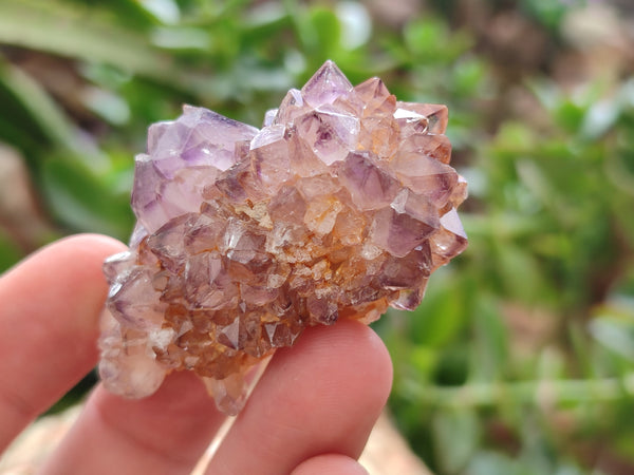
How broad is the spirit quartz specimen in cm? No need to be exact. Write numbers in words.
three centimetres
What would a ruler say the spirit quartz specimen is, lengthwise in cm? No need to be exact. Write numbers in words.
five centimetres
